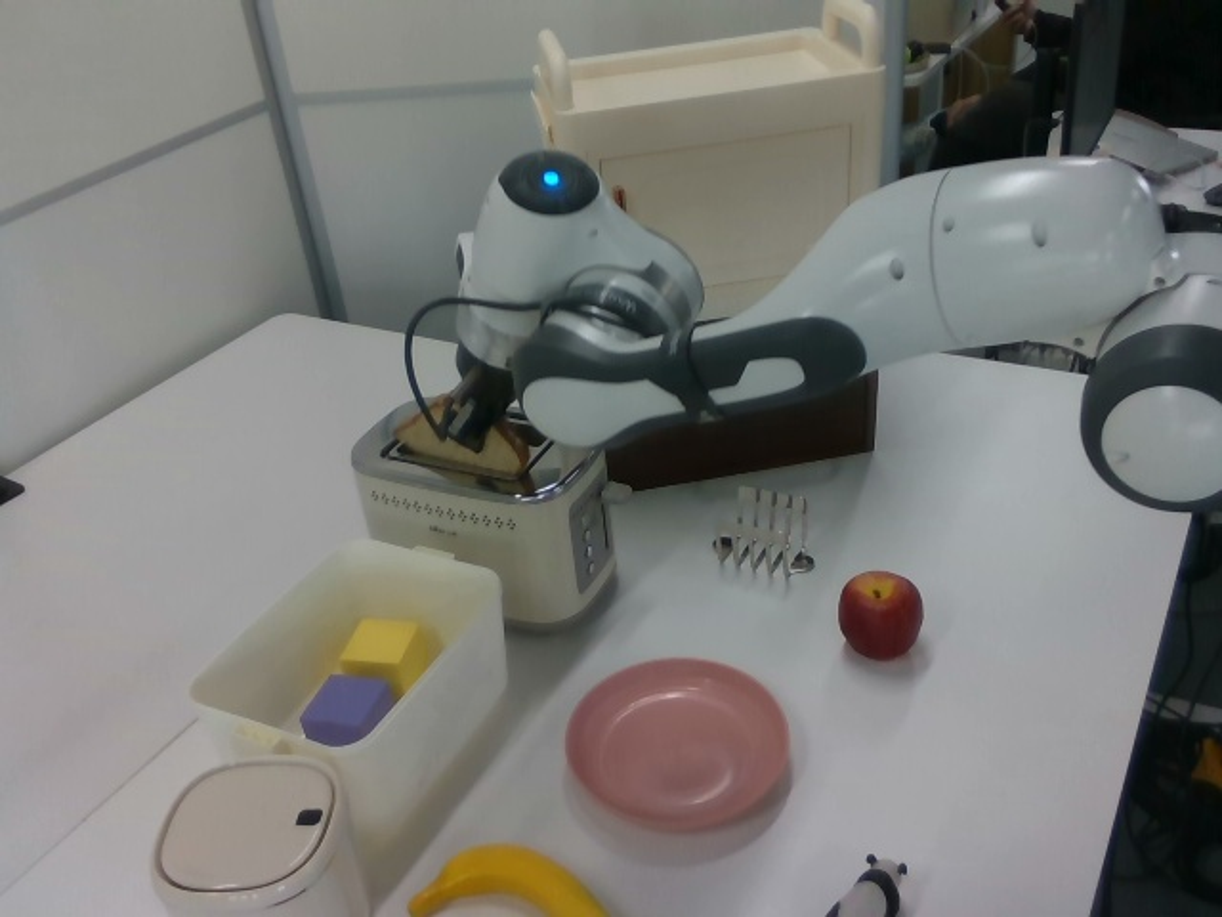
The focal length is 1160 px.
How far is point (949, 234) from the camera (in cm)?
67.0
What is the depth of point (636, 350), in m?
0.771
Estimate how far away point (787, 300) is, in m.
0.717
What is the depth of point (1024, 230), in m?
0.646
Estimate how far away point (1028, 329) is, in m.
0.678
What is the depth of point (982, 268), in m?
0.661
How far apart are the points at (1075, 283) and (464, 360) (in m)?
0.503
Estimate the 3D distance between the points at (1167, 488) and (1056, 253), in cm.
14.0
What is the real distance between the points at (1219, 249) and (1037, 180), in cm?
11.8
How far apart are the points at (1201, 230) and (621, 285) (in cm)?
37.1
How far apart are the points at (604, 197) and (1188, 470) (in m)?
0.424
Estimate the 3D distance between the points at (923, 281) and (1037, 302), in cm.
6.5
